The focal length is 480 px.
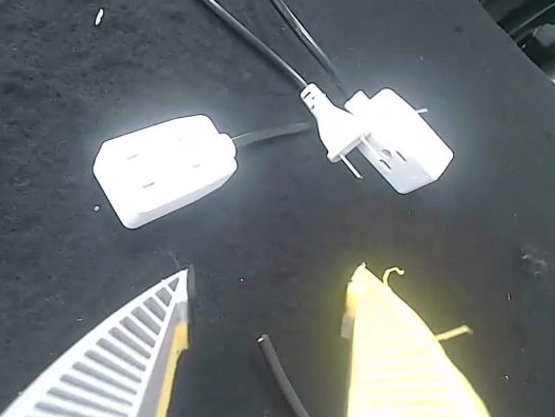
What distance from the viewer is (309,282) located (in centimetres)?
20.9

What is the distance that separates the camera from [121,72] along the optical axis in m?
0.20

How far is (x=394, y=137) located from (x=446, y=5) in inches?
6.83

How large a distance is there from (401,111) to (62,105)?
0.15 metres

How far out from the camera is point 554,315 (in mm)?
276

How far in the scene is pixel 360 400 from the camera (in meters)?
0.09

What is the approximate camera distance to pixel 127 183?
0.552ft

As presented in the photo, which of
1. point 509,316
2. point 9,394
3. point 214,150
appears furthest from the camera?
point 509,316

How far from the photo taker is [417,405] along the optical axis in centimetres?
8.7

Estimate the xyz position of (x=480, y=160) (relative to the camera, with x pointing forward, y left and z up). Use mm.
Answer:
(300, -122, 29)

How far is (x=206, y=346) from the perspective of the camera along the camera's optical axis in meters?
0.18

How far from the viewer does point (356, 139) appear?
232 mm

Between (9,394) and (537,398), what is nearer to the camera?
(9,394)

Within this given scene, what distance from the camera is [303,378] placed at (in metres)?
0.19

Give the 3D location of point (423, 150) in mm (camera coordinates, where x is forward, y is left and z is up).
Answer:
(233, -69, 28)

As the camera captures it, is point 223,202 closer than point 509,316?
Yes

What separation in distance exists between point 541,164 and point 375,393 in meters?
0.29

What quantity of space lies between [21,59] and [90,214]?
0.229 feet

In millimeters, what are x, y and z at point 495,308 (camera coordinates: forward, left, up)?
(257, -112, -52)

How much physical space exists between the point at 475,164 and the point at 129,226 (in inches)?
8.38

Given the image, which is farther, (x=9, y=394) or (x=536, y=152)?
(x=536, y=152)

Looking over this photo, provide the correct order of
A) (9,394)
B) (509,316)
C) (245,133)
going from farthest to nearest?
1. (509,316)
2. (245,133)
3. (9,394)

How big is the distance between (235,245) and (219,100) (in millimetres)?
71
